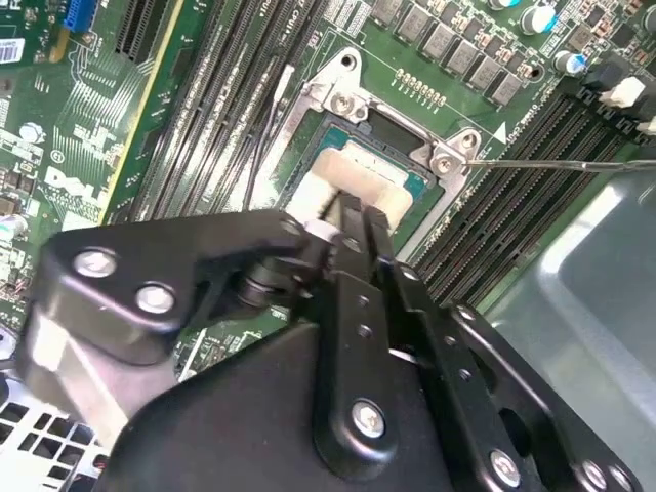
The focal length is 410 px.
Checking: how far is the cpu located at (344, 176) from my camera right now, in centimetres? 16.0 cm
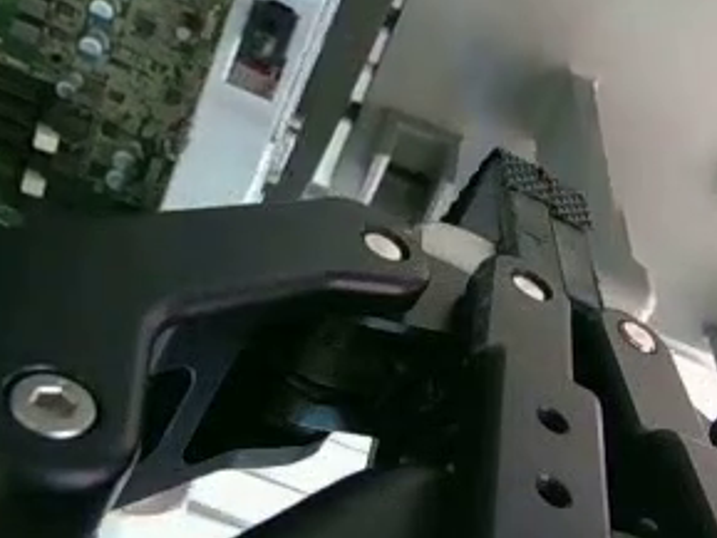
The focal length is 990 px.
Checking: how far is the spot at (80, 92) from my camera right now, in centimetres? 37.2 cm
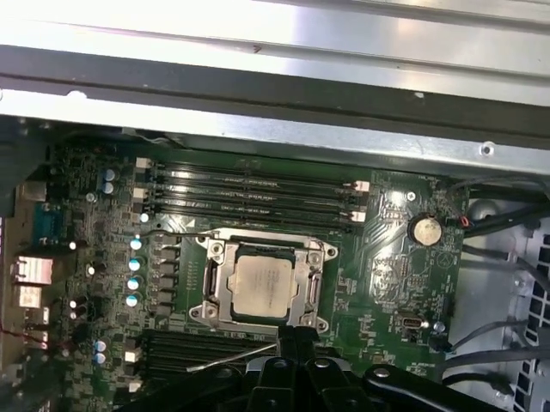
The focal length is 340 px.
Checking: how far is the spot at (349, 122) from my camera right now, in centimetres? 9.5 cm
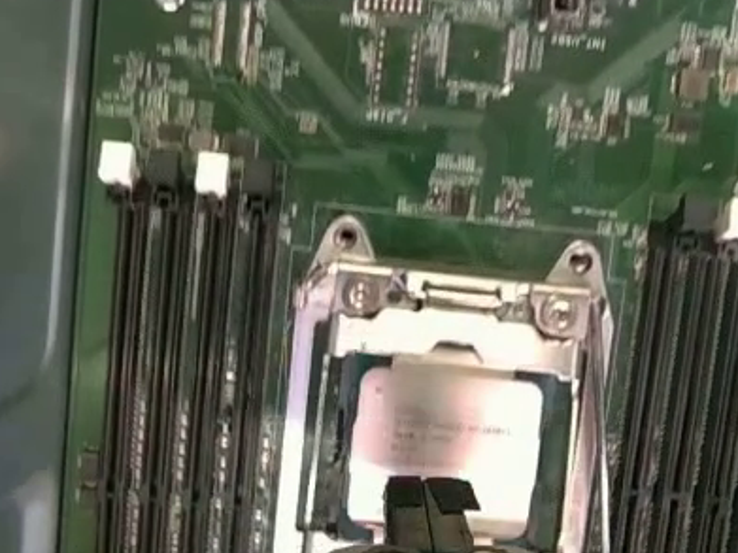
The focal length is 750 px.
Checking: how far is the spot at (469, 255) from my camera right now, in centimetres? 18.0 cm
